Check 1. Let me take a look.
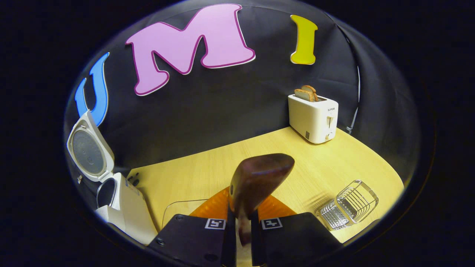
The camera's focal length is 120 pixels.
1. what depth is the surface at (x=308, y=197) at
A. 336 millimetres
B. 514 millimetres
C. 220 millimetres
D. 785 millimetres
C
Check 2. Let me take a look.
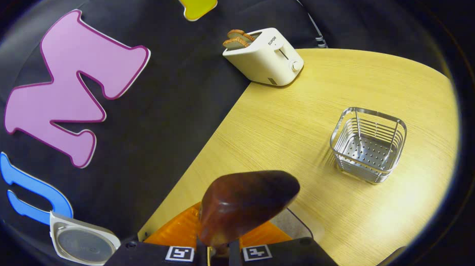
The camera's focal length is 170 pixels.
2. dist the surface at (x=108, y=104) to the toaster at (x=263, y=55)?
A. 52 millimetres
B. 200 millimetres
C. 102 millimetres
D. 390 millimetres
D
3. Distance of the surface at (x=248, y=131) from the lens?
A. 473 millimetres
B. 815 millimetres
A
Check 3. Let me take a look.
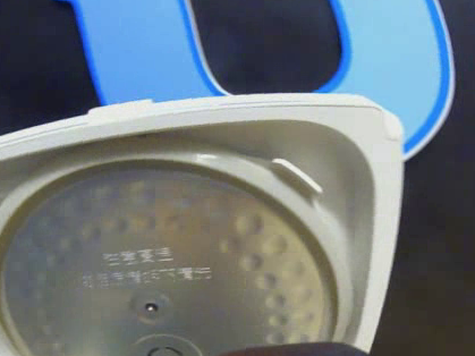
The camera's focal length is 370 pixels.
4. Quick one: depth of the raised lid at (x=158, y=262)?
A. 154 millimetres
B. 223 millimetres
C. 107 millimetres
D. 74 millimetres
A
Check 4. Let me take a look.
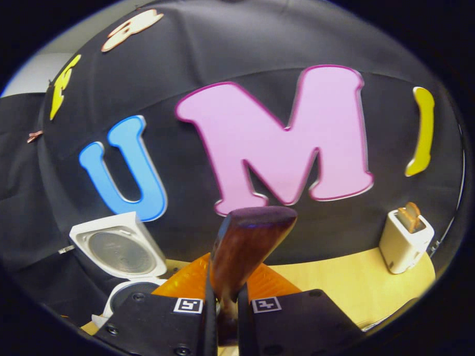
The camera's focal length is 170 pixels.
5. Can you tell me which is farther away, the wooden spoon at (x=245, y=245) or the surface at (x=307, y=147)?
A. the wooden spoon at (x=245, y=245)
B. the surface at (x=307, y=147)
B
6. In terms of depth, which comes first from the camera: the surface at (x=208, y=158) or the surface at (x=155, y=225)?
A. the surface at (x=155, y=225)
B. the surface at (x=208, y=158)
B
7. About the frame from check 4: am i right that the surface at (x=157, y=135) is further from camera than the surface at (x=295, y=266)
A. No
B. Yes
A
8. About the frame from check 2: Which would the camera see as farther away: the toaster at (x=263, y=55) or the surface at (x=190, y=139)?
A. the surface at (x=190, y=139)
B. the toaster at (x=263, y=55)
A
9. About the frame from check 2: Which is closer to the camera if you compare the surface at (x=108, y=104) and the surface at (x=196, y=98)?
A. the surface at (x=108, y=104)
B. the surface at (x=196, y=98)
A
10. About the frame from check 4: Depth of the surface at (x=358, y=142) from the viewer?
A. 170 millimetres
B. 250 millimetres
B
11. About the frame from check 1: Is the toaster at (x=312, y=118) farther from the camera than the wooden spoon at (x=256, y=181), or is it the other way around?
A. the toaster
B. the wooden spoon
A
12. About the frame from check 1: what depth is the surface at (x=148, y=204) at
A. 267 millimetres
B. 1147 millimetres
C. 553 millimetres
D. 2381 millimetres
A
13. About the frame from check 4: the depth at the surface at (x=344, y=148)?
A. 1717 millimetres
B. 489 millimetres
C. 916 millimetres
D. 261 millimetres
D
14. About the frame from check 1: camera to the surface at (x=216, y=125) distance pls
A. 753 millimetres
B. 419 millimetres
B
